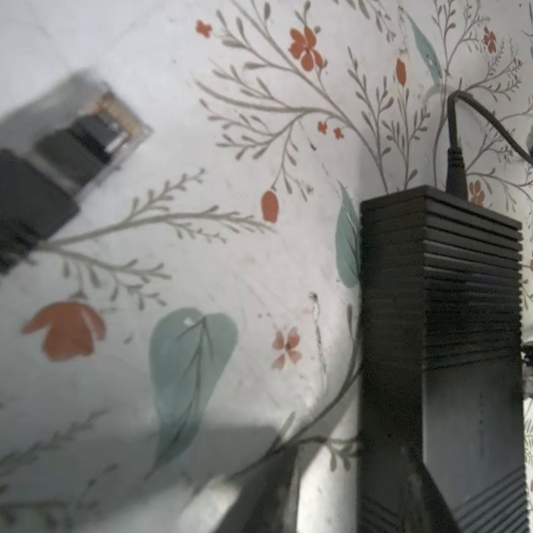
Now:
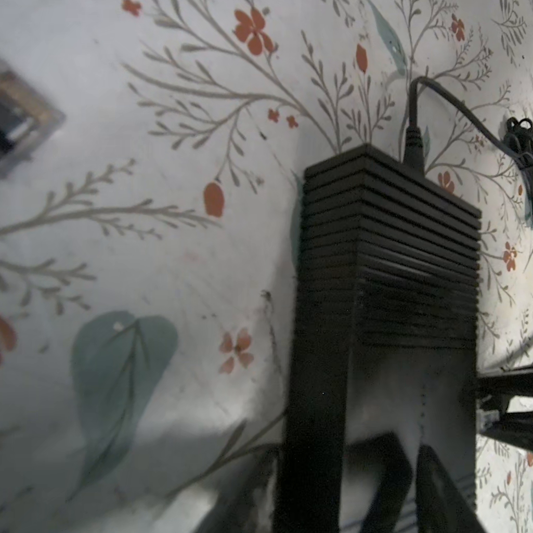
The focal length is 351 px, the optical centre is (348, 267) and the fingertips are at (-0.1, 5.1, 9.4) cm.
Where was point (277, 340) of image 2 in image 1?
[323, 340]
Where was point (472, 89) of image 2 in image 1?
[502, 99]
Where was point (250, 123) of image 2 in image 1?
[302, 135]
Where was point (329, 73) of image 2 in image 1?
[372, 87]
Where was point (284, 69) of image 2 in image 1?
[332, 84]
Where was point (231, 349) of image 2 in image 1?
[283, 347]
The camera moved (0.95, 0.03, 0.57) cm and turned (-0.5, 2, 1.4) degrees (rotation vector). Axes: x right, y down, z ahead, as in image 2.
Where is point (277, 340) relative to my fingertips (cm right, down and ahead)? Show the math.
Same point in image 1: (323, 340)
Lens distortion: small
Without the rotation = (323, 340) rotated by (0.5, -2, -1.4) degrees = (312, 338)
Parallax in x = 312 - 277 = 35 px
Pixels from centre = 312 - 348 = -36 px
Depth = (focal length × move right - pixels from centre × move ahead) / parallax = (351 × 0.95 - (-36) × 0.57) / 35 = (333.45 - (-20.52)) / 35 = 353.97 / 35 = 10.1 cm
Right of the camera = (x - centre x) × depth / focal length = (277 - 348) × 10.1 / 351 = -2.0 cm
Down from the camera = (y - centre y) × depth / focal length = (340 - 267) × 10.1 / 351 = 2.1 cm
Offset = (right, down, depth) - fingertips = (-2.0, 2.1, 10.1) - (-0.1, 5.1, 9.4) = (-1.9, -3.0, 0.7) cm
Between the fingers? no
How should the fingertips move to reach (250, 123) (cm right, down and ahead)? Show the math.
Same point in image 1: (302, 135)
Lens distortion: small
Without the rotation = (302, 135) rotated by (0.5, -2, -1.4) degrees = (286, 132)
Parallax in x = 286 - 250 = 36 px
Pixels from centre = 286 - 348 = -62 px
Depth = (focal length × move right - pixels from centre × move ahead) / parallax = (351 × 0.95 - (-62) × 0.57) / 36 = (333.45 - (-35.34)) / 36 = 368.79 / 36 = 10.2 cm
Right of the camera ≈ -2.8 cm
Down from the camera ≈ -3.9 cm
Offset = (right, down, depth) - fingertips = (-2.8, -3.9, 10.2) - (-0.1, 5.1, 9.4) = (-2.7, -9.0, 0.8) cm
Between the fingers? no
